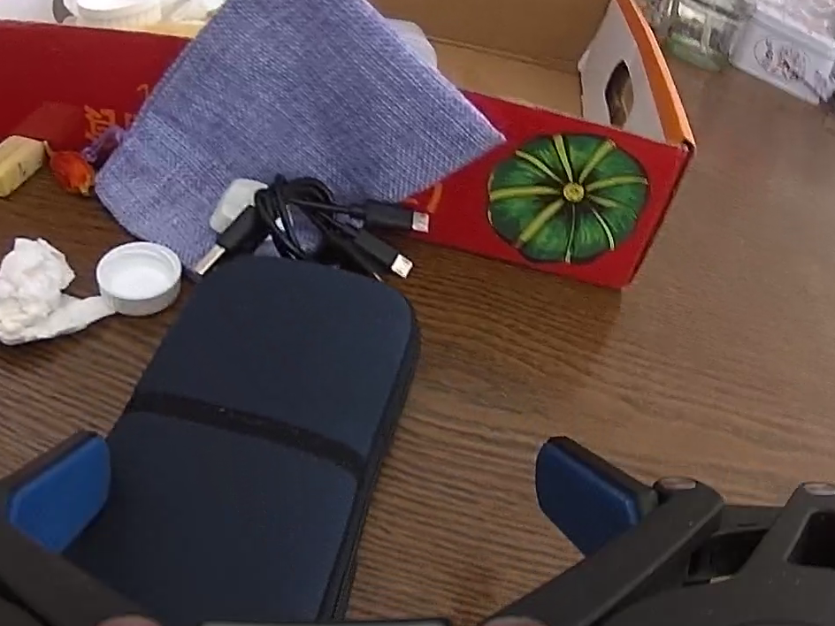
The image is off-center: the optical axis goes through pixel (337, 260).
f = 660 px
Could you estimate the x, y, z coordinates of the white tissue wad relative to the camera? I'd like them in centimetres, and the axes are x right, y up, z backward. [-9.8, -0.1, -20.0]
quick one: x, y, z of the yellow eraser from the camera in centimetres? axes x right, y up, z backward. [-14.0, 5.1, -26.3]
